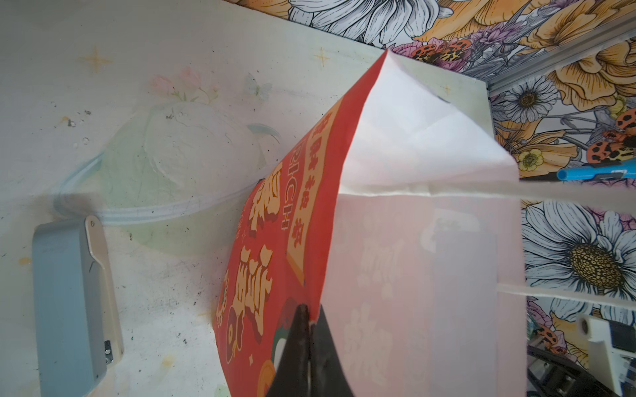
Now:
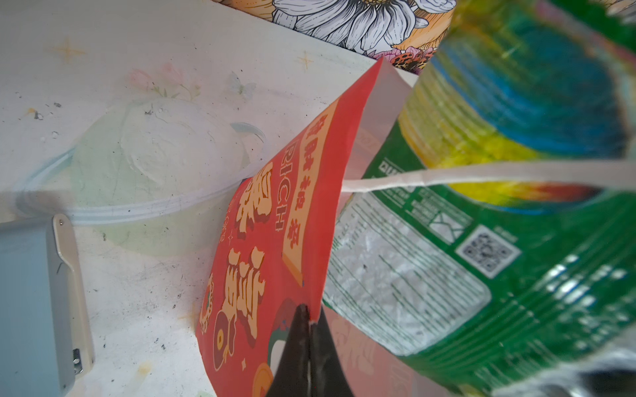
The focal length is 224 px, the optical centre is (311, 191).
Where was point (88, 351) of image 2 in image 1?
[118, 343]
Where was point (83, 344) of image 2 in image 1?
[113, 336]
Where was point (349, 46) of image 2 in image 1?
[367, 40]
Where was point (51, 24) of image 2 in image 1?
[80, 36]
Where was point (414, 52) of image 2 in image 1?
[437, 43]
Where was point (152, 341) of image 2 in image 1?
[174, 336]
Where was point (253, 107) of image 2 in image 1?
[269, 107]
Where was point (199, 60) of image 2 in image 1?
[217, 63]
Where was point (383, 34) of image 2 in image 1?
[403, 26]
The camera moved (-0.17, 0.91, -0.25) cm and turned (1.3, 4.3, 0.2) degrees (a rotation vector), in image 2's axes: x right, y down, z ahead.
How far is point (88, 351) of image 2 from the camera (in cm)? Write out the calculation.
Same point in image 1: (118, 343)
Lens distortion: small, but non-square pixels can throw off triangulation
Depth by eye: about 22.3 cm
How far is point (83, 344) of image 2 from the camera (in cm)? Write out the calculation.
Same point in image 1: (113, 336)
Lens distortion: small, but non-square pixels can throw off triangulation
Depth by eye: about 22.1 cm
